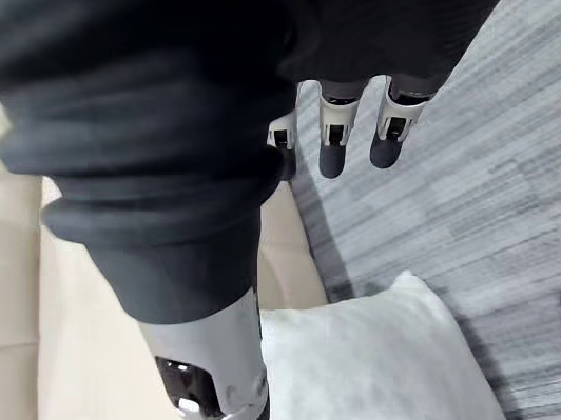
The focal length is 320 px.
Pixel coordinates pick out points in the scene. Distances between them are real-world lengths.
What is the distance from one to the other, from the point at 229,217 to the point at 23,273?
1.007m

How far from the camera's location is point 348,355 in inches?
13.68

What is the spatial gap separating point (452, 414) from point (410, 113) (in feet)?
1.254

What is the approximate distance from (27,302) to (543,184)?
1.093 m

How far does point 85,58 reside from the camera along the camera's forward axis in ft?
0.141

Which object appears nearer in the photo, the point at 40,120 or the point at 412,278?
the point at 40,120

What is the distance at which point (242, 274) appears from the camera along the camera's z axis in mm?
66

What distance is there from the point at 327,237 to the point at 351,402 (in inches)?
16.84

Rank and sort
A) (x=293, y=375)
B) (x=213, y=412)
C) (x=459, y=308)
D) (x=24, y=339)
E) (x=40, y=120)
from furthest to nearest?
(x=24, y=339) > (x=459, y=308) > (x=293, y=375) > (x=213, y=412) > (x=40, y=120)

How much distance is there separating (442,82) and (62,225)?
0.405 ft

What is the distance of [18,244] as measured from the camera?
2.794ft

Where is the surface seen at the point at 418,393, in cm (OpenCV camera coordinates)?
(15.6, 20.8, 35.0)

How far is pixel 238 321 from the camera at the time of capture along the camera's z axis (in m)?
0.067

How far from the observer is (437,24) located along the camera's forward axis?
0.077 m

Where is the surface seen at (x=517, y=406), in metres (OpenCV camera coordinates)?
(0.323, 0.269, 0.414)

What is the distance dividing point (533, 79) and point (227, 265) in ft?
2.247

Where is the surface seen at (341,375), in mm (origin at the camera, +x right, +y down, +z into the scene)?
(64, 174, 327)

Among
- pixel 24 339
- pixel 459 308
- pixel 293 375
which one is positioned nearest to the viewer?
pixel 293 375

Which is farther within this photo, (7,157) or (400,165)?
(400,165)

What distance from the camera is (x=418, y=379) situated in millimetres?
365

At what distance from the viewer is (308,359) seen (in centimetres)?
33.0

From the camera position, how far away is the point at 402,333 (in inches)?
16.63

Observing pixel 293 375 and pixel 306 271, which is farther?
pixel 306 271
